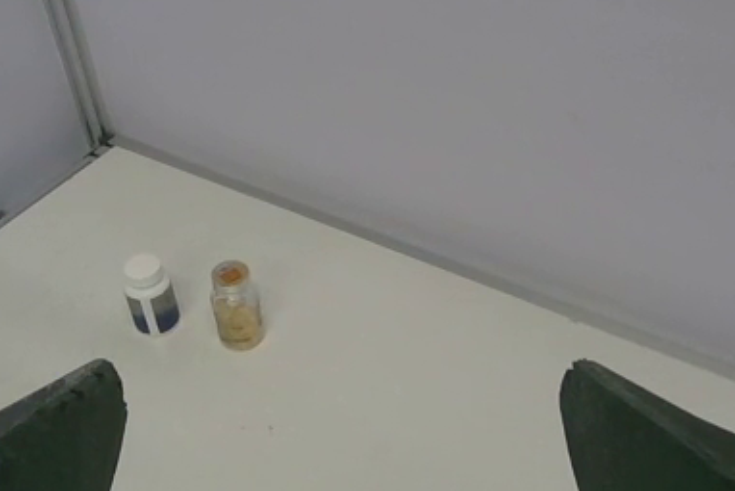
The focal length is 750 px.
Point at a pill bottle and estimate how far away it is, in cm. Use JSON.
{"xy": [149, 287], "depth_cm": 77.9}
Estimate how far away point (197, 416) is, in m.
0.749
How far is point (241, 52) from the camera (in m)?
0.883
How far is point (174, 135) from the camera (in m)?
1.049
